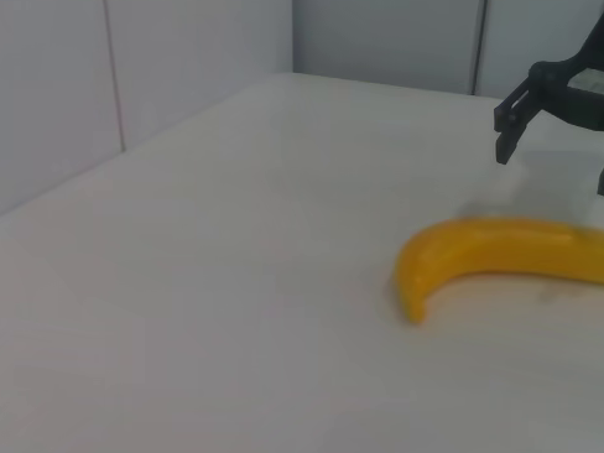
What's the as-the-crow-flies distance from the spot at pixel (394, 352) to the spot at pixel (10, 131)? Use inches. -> 13.4
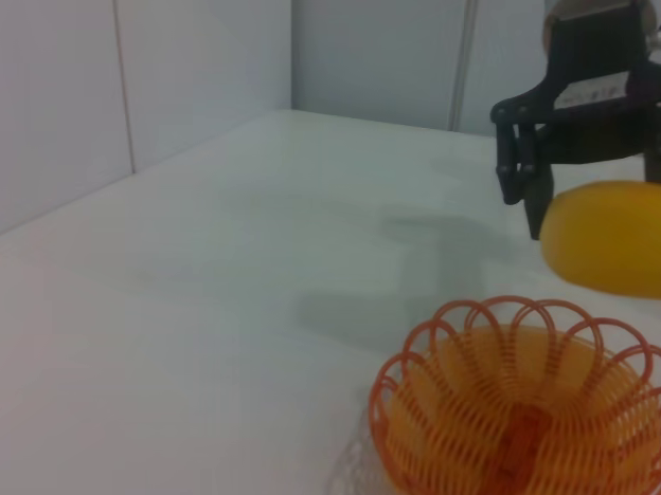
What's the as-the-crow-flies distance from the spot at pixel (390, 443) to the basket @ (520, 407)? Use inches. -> 3.4
